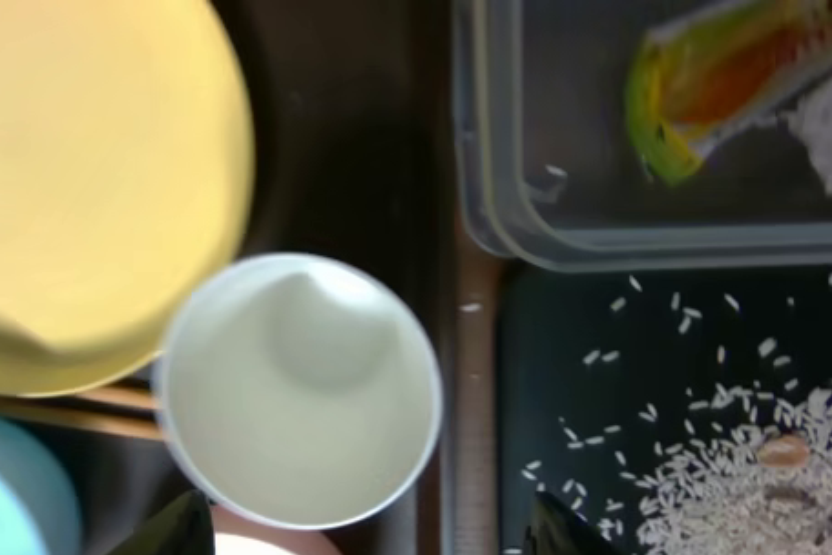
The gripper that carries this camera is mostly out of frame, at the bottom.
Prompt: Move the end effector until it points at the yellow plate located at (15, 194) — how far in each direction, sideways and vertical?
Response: Adjust 0.139 metres to the left and 0.022 metres up.

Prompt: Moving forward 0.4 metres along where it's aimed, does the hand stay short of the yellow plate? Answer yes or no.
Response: No.

